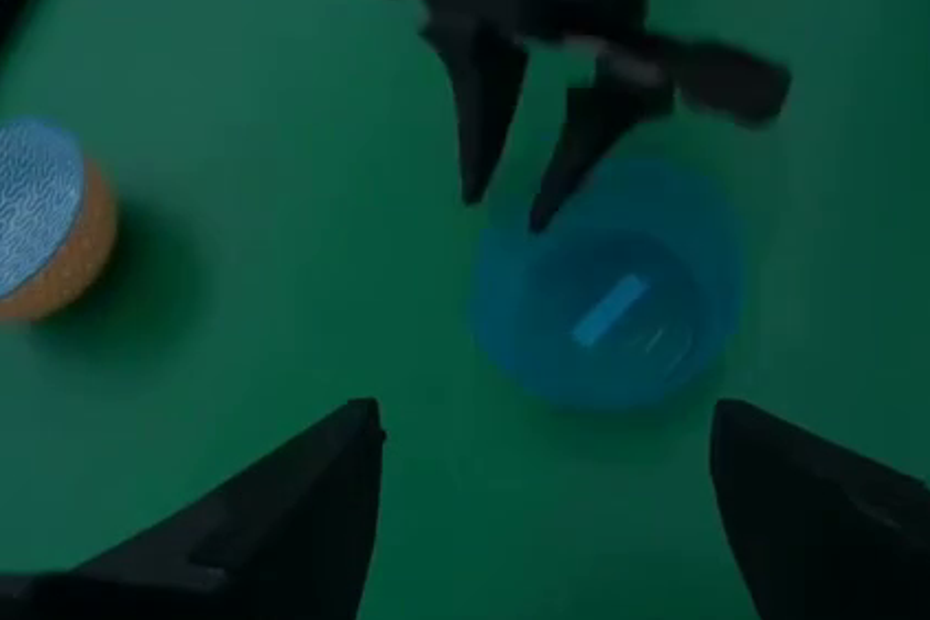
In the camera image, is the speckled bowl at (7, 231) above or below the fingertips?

In the camera image, the speckled bowl at (7, 231) is above the fingertips.

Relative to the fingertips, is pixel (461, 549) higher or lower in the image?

Pixel (461, 549) is lower in the image.

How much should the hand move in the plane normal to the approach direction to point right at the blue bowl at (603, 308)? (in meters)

You'd move 0.045m right and 0.066m down.

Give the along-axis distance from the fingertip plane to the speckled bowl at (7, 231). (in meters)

0.286m ahead.

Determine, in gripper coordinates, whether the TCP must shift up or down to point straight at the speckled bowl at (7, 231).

Move the gripper down.

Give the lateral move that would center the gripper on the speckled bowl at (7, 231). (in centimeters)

Estimate: 28.1cm left.

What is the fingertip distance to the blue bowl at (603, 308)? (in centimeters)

It measures 25.9cm.

